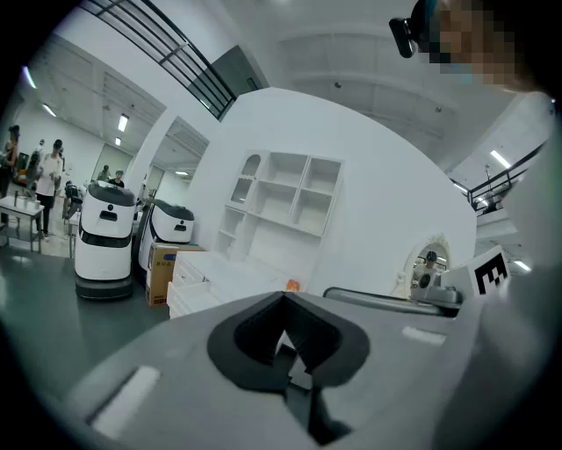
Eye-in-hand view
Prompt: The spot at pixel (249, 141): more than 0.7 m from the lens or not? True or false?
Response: True.

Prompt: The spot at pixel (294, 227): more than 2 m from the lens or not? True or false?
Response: False.

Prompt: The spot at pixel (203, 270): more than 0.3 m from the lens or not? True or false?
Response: True.

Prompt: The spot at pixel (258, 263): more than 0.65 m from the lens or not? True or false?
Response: True.

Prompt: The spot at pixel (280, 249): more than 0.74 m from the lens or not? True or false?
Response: True.

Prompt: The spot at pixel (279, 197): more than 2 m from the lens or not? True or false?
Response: False.

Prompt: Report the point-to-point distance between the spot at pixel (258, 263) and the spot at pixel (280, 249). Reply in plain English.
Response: The estimated distance from the spot at pixel (280, 249) to the spot at pixel (258, 263) is 0.27 m.

